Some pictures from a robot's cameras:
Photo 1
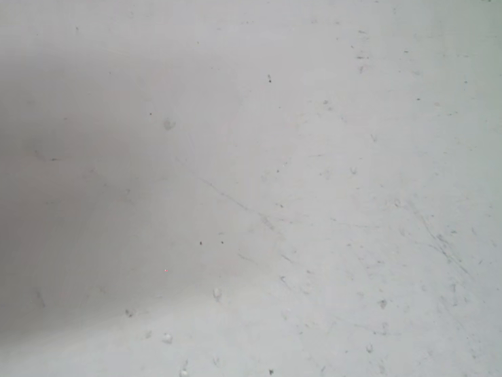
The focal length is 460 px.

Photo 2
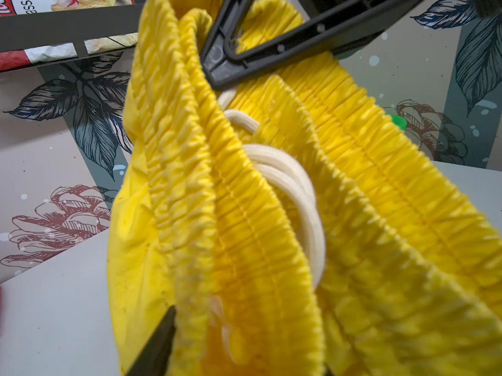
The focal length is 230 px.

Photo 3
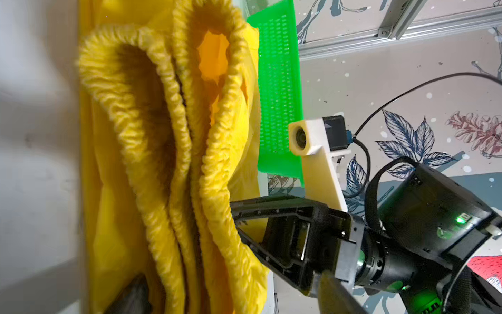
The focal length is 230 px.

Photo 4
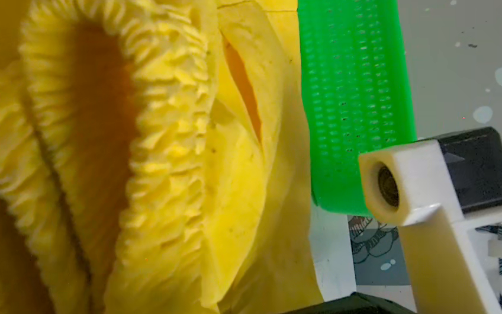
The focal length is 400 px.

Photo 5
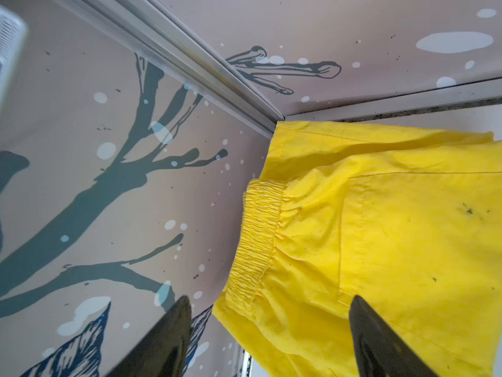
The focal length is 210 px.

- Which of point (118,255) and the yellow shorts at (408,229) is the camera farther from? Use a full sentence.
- Ranking point (118,255) and the yellow shorts at (408,229) by depth, the farther comes out as point (118,255).
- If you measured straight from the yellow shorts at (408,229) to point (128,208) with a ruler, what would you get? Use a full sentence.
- Measured in 3D, the distance from the yellow shorts at (408,229) to point (128,208) is 30.5 centimetres.
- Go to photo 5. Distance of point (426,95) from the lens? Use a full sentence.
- Relative to the camera, point (426,95) sits at a depth of 25.9 centimetres.
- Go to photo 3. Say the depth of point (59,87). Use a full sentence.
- In camera coordinates, point (59,87) has a depth of 7.3 centimetres.
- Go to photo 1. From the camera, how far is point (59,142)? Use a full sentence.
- From where the picture was taken, point (59,142) is about 16.8 centimetres away.
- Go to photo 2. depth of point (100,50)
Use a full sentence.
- The camera sees point (100,50) at a depth of 33.3 centimetres.
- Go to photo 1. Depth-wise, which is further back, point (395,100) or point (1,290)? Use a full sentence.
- Comparing point (395,100) with point (1,290), the object at greater depth is point (395,100).
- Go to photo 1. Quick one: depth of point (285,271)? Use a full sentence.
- Point (285,271) lies at roughly 21.6 centimetres from the camera.
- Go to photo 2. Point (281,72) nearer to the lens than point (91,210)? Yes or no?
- Yes.
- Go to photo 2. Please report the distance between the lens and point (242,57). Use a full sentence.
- By my estimate, point (242,57) is 9.4 centimetres from the camera.
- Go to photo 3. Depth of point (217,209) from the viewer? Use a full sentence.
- Along the camera's viewing axis, point (217,209) is 8.5 centimetres out.
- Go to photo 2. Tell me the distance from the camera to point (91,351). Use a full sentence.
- From the lens, point (91,351) is about 26.9 centimetres away.
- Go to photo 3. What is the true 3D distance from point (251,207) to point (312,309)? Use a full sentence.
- The straight-line distance between point (251,207) and point (312,309) is 69.3 centimetres.
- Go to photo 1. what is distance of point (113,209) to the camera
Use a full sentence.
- Seen from the camera, point (113,209) lies at a depth of 17.6 centimetres.
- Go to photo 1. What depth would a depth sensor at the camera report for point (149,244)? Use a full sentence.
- Relative to the camera, point (149,244) sits at a depth of 18.2 centimetres.
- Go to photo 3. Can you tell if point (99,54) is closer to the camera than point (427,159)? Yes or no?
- Yes.
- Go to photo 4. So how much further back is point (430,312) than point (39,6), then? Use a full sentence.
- Taking point (39,6) as the reference, point (430,312) is farther away by 14.1 centimetres.
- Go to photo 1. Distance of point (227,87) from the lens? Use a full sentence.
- The range from the camera to point (227,87) is 21.4 centimetres.
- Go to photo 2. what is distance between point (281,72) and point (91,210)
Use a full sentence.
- The vector from point (281,72) to point (91,210) has a length of 57.1 centimetres.
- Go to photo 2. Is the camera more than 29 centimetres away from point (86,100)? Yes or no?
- Yes.
